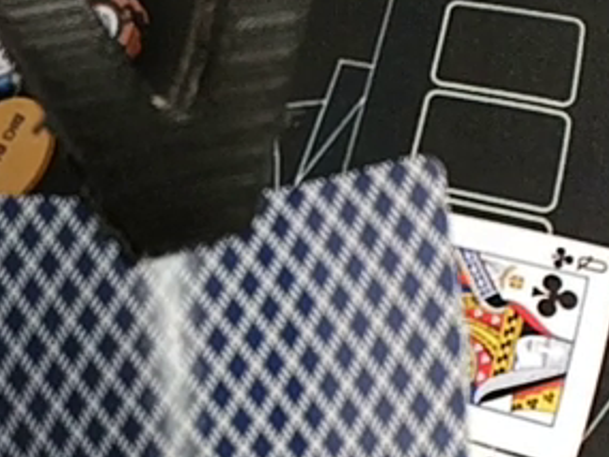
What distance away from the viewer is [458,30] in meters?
0.23

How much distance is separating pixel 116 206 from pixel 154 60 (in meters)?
0.20

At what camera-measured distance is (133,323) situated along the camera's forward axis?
7.0 cm

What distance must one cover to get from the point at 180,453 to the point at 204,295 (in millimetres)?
16

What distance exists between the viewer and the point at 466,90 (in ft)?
0.73

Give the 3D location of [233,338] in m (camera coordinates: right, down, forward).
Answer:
(-0.007, 0.011, 0.071)

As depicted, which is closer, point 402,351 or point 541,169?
point 402,351

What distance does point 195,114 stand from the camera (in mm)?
74

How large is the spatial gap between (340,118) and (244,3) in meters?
0.16

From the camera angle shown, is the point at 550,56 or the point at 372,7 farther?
the point at 372,7

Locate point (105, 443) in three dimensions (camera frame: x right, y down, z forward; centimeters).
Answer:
(-1.9, 2.1, 6.7)

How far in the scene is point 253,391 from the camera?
0.07 meters

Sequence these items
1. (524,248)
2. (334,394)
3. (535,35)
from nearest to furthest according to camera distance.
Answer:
(334,394) → (524,248) → (535,35)

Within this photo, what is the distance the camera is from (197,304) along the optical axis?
0.07 meters

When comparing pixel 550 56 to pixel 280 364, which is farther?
pixel 550 56

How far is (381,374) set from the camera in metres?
0.07

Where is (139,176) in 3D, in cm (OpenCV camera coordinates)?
(-1.7, -0.6, 7.3)

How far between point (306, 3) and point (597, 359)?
5.81 inches

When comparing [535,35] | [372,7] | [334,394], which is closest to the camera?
[334,394]

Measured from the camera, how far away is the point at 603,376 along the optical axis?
0.18 m

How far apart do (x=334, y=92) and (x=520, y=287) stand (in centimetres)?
8.8

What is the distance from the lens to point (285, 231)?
0.242 feet
